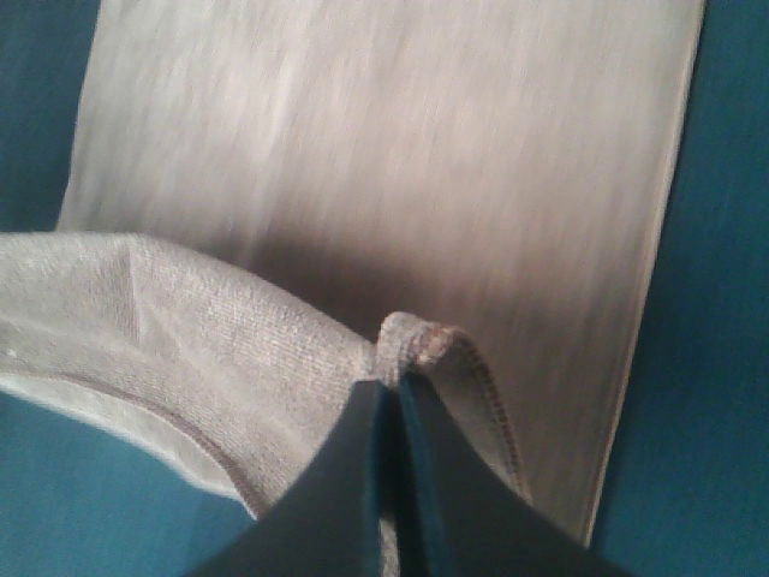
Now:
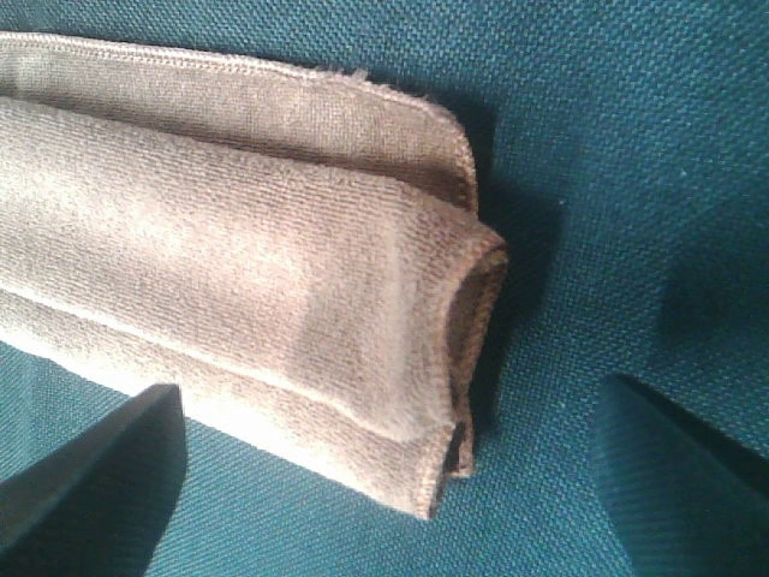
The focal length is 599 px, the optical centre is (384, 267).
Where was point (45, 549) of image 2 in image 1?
on the gripper
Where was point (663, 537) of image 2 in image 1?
on the gripper
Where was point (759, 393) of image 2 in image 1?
out of view
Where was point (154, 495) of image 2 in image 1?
on the gripper
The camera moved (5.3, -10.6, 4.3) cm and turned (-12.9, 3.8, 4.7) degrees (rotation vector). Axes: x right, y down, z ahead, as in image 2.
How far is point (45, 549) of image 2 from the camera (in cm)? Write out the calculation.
Same point in image 1: it moves with the camera, so can't triangulate
Depth ≈ 7.2 cm
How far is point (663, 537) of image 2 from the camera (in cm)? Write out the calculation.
Same point in image 1: it moves with the camera, so can't triangulate
Depth ≈ 9.5 cm
